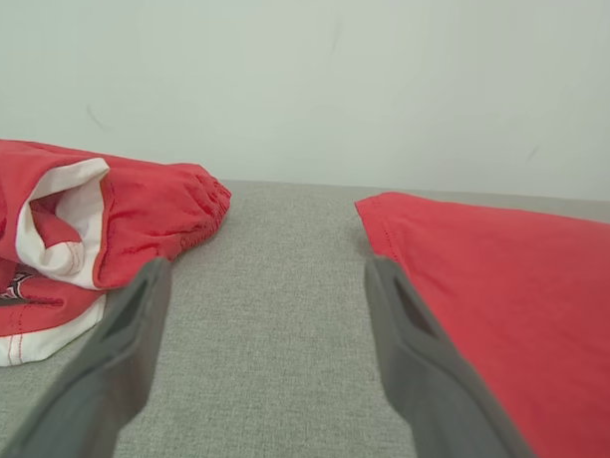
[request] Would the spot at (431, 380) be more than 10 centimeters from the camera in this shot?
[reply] no
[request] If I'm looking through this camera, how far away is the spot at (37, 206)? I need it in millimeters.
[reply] 276 millimeters
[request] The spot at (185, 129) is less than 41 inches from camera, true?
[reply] yes
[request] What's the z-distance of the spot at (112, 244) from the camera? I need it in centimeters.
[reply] 30.2 centimeters
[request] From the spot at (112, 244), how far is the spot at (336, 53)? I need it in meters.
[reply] 0.410 meters
